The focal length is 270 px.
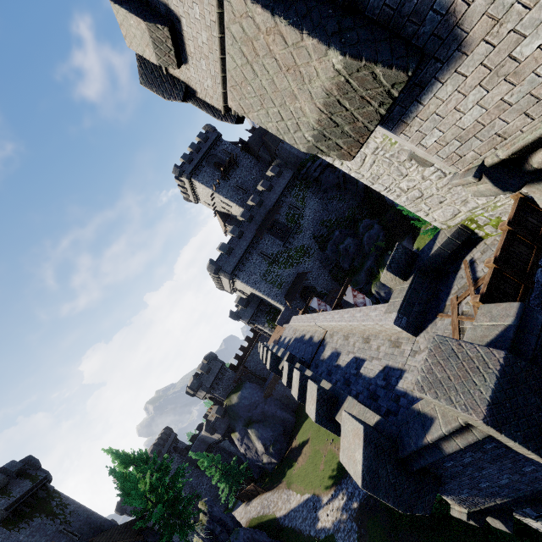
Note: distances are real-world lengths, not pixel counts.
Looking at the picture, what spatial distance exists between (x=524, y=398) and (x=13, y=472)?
41.6 meters

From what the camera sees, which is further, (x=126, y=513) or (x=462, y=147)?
(x=126, y=513)

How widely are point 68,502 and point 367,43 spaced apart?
43177 mm

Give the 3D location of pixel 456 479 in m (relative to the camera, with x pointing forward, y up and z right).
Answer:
(6.46, -4.97, 4.43)

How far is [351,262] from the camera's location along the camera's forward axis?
129 feet

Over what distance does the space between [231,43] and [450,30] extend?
1.97 metres

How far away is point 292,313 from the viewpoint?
3975 centimetres

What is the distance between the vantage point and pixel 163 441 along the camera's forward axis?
53812 millimetres

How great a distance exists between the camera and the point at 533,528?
12031 mm

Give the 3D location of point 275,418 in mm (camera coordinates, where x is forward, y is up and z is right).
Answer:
(42719, -23295, 734)

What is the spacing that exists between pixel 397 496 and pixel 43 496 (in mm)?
37811

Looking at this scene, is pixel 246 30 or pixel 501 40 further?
pixel 246 30

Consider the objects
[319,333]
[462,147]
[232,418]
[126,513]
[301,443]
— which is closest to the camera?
[462,147]

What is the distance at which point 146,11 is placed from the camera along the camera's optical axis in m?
7.70

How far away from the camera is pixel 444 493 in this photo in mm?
6816

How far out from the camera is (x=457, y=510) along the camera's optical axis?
7.05 meters

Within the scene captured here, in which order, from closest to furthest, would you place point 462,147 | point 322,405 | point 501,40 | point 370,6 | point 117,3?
point 501,40, point 370,6, point 462,147, point 117,3, point 322,405

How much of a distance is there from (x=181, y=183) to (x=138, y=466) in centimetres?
4255

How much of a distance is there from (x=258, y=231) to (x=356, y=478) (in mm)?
36191

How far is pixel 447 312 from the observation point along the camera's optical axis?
920 cm

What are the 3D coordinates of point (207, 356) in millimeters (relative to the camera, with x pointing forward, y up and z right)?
(49469, -15536, -11672)

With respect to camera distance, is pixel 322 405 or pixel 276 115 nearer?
pixel 276 115

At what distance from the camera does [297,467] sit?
34344 mm
